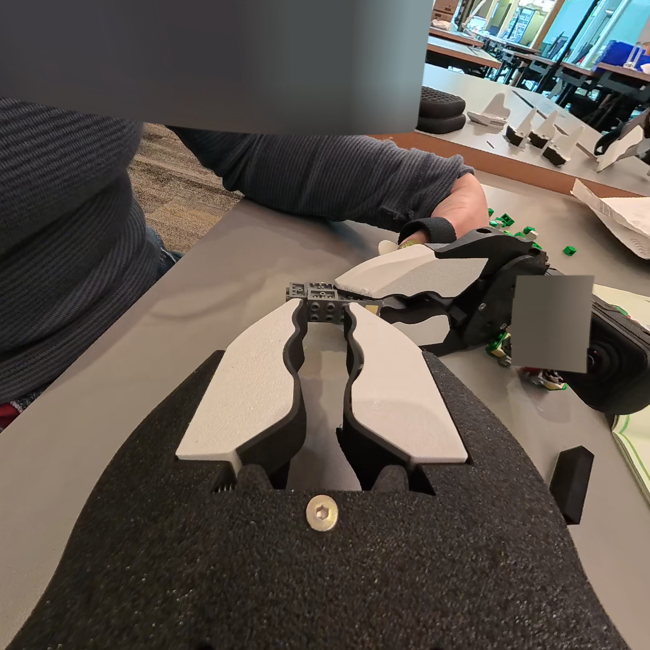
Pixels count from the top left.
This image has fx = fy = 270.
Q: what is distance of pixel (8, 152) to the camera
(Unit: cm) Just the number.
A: 12.1
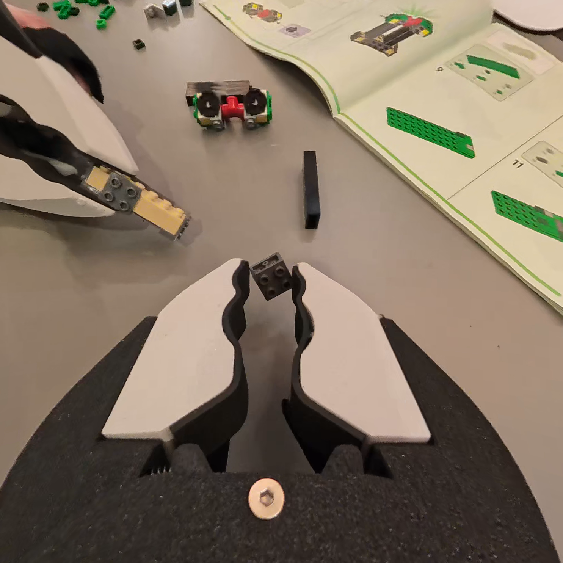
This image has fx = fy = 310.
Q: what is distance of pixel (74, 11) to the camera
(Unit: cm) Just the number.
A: 27.9
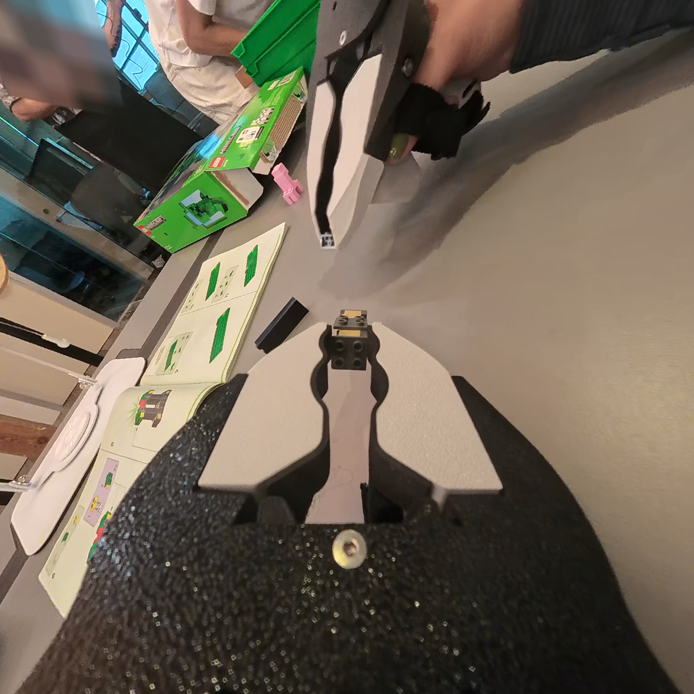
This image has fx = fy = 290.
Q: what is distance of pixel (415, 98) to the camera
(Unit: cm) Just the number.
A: 14.9
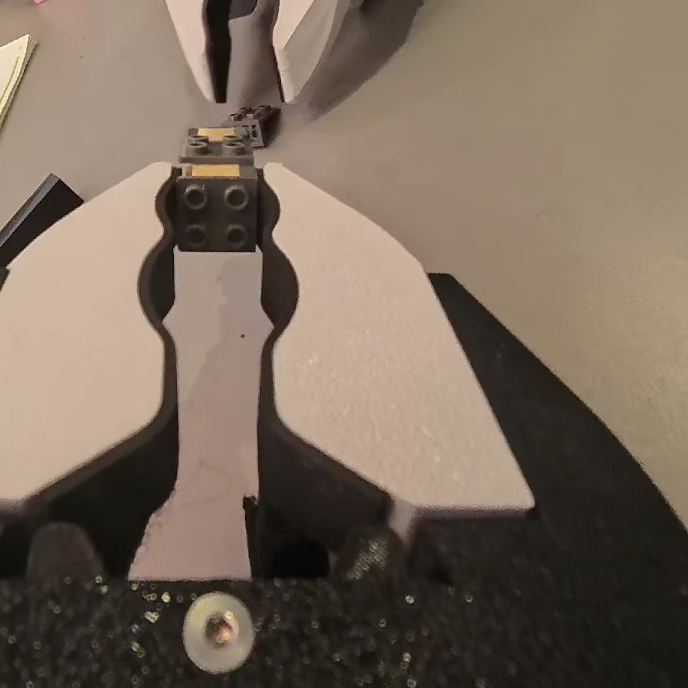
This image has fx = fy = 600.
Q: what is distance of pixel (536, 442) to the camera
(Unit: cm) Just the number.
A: 8.0
